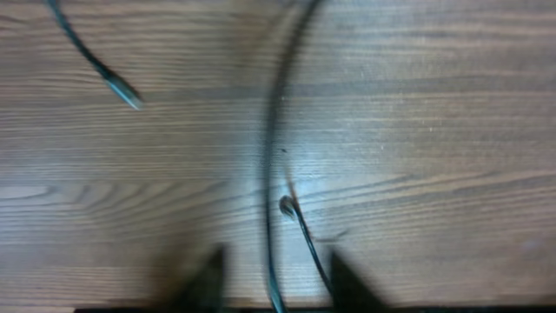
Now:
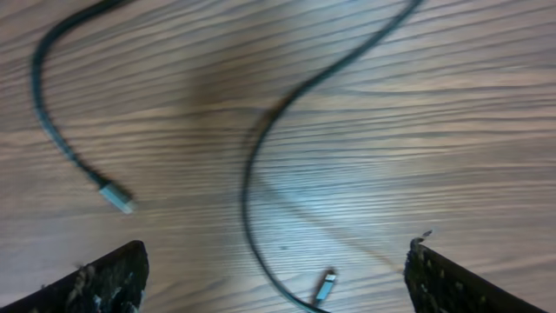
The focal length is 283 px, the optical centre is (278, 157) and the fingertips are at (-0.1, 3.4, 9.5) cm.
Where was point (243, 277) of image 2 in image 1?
[242, 180]
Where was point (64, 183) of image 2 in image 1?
[70, 67]
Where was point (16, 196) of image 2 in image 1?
[22, 78]
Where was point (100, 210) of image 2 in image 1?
[106, 101]
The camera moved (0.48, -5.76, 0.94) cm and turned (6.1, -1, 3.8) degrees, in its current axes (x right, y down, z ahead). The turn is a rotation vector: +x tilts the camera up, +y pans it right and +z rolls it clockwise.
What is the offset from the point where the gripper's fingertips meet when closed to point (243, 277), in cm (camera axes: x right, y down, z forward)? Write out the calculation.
In image 1: (242, 180)
Lens distortion: small
With the camera's turn undone = (242, 180) rotated by (-6.1, 1, -3.8) degrees = (249, 213)
Shift in y = 213 - 277 = -64 px
Pixels from centre = 213 - 157 = 56 px
Depth = (focal length * move down - pixels from centre * move ahead) / shift = (283 * (-5.76) - 56 * 0.94) / (-64) = (-1630.08 - 52.64) / (-64) = -1682.72 / (-64) = 26.3 cm
Right of the camera = (x - centre x) * depth / focal length = (243 - 278) * 26.3 / 283 = -3.3 cm
Down from the camera = (y - centre y) * depth / focal length = (277 - 157) * 26.3 / 283 = 11.2 cm
From the fingertips = (right, down, depth) - fingertips = (-3.3, 11.2, 26.3) - (-0.1, 3.4, 9.5) = (-3.2, 7.8, 16.8) cm
Would closing now pinch that exact spot? no
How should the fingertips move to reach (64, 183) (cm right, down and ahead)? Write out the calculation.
In image 1: (70, 67)
Lens distortion: small
With the camera's turn undone = (70, 67) rotated by (-6.1, 1, -3.8) degrees = (78, 113)
Shift in y = 113 - 183 = -70 px
Pixels from centre = 113 - 157 = -44 px
Depth = (focal length * move down - pixels from centre * move ahead) / shift = (283 * (-5.76) - (-44) * 0.94) / (-70) = (-1630.08 - (-41.36)) / (-70) = -1588.72 / (-70) = 22.7 cm
Right of the camera ~ -17.4 cm
Down from the camera ~ 2.2 cm
From the fingertips = (right, down, depth) - fingertips = (-17.4, 2.2, 22.7) - (-0.1, 3.4, 9.5) = (-17.3, -1.2, 13.2) cm
Would closing now pinch that exact spot? no
